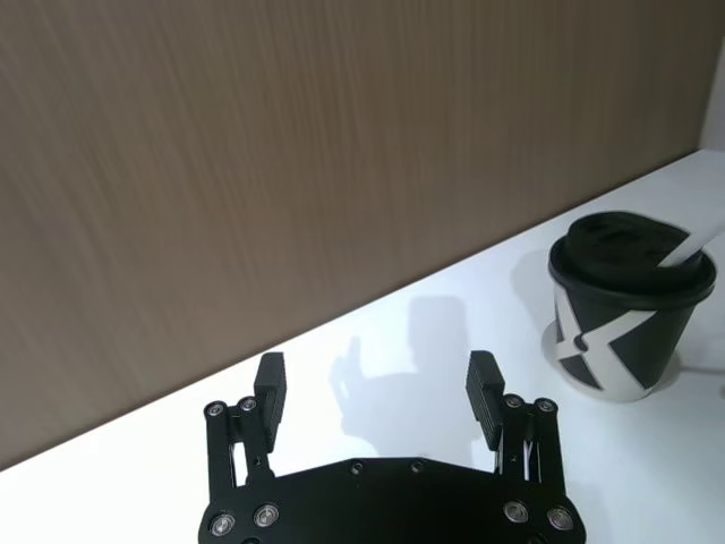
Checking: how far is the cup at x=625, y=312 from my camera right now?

The distance between the lens and the cup at x=625, y=312 is 246 millimetres.

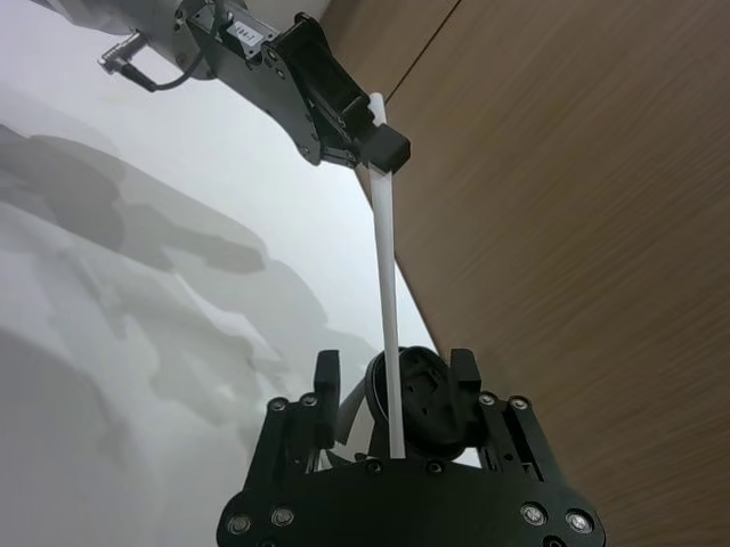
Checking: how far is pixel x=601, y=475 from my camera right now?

The distance between the lens and pixel x=601, y=475 is 380 millimetres.

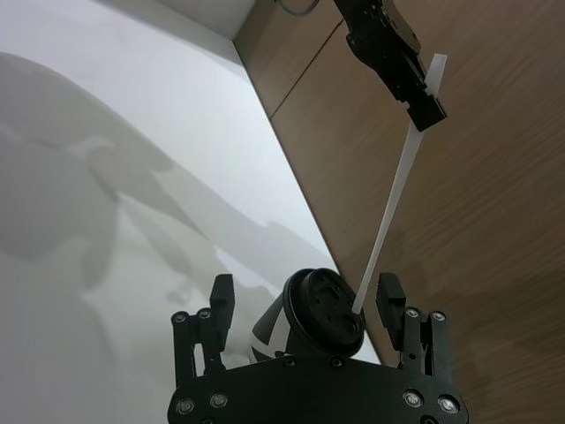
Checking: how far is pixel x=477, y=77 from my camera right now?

The distance between the lens and pixel x=477, y=77 is 411 millimetres.

